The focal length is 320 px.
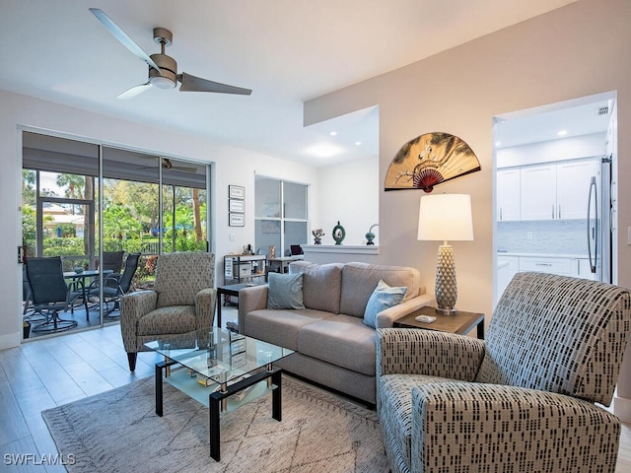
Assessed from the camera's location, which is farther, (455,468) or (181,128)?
(181,128)

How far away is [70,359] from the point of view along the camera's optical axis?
120 inches

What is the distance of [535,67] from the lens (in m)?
2.32

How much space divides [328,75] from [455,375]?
8.93ft

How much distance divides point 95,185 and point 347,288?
3.54m

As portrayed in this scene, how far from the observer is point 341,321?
2.65 metres

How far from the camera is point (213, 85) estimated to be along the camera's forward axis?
8.17 feet

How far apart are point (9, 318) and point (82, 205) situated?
1.45 m

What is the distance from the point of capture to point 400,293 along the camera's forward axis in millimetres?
2404

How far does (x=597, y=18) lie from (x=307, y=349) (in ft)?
9.79

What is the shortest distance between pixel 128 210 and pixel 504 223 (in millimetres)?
5697

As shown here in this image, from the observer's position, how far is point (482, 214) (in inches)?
101

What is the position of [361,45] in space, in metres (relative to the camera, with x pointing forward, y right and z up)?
(2.57, 0.37, 1.53)

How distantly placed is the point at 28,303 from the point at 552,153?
6.94 meters

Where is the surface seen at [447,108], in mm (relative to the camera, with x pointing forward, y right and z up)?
(2736, 1126, 1093)

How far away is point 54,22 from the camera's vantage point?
2.23m

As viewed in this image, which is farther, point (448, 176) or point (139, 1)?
point (448, 176)

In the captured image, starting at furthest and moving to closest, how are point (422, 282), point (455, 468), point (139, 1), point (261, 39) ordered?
point (422, 282)
point (261, 39)
point (139, 1)
point (455, 468)

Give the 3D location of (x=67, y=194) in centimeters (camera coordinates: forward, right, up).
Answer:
(392, -304, 51)

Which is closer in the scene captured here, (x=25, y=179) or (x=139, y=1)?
(x=139, y=1)

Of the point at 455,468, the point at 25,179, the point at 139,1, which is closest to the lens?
the point at 455,468

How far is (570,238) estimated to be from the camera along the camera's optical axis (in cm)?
465

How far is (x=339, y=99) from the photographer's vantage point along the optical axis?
11.1 ft
